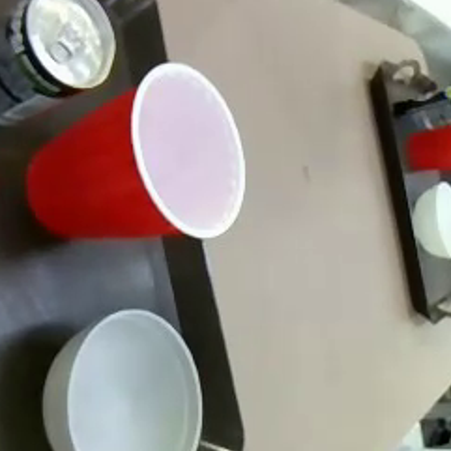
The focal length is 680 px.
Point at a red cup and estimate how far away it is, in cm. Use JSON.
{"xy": [152, 165], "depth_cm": 35.4}
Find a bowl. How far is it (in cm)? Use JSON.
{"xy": [122, 412], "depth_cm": 41.3}
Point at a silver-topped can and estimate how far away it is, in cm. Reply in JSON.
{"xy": [53, 49], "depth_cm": 27.1}
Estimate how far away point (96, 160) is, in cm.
33.8
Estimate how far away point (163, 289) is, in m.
0.492
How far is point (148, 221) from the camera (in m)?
0.351
